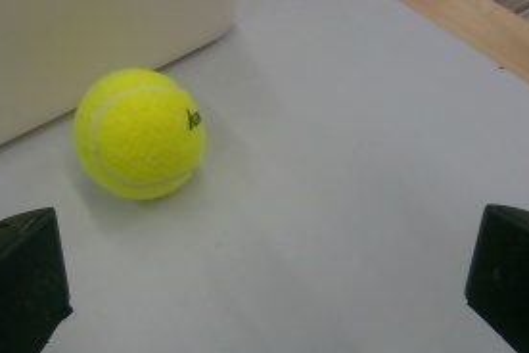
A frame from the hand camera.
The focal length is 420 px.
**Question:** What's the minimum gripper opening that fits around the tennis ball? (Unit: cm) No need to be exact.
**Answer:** ~6 cm

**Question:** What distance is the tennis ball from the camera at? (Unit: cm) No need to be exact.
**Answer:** ~19 cm

